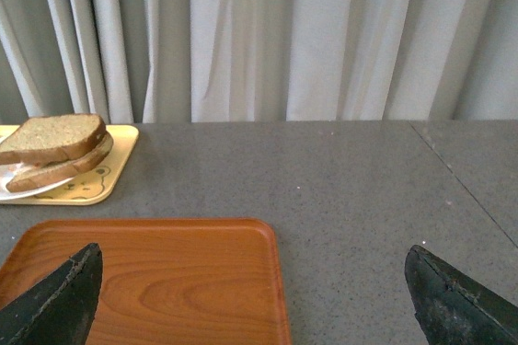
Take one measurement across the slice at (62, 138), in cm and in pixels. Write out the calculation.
Real size ≈ 15.2 cm
Endpoints: (1, 143), (103, 135)
Size in pixels = √((103 − 1)² + (143 − 135)²) = 102 px
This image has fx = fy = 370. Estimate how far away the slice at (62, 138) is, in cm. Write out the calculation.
Distance = focal length × real size ÷ size in pixels = 370 × 15.2 ÷ 102 = 55.1 cm
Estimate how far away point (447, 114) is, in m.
0.726
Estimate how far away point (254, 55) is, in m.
0.639
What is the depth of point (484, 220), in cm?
46.9
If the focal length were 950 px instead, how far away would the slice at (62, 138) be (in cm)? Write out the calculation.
Distance = focal length × real size ÷ size in pixels = 950 × 15.2 ÷ 102 = 141.6 cm
